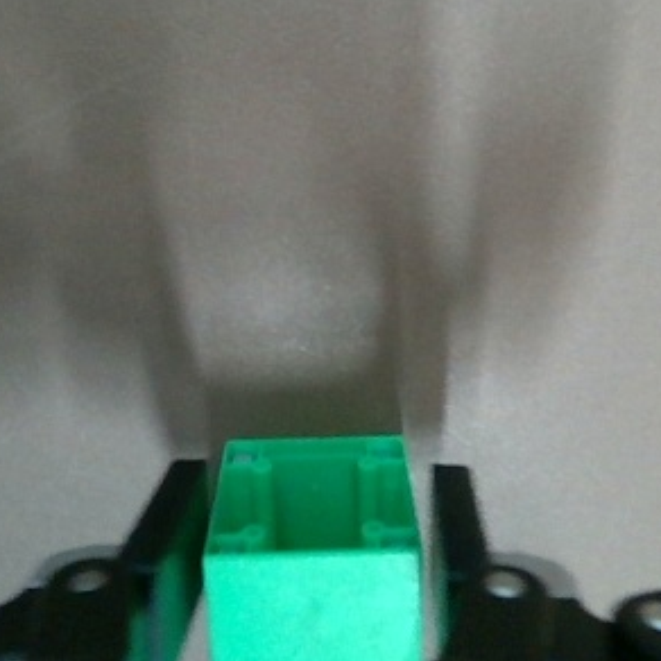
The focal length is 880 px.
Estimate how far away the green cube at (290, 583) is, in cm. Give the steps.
Physical span: about 3.1 cm
Opposite edges: (207, 586), (421, 580)
Span in the image = sqrt((421 - 207)^2 + (586 - 580)^2) = 214 px
Distance = focal length * physical span / span in the image = 880 * 3.1 / 214 = 12.7 cm
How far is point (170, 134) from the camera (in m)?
0.154
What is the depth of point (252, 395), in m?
0.169
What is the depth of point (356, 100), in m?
0.154
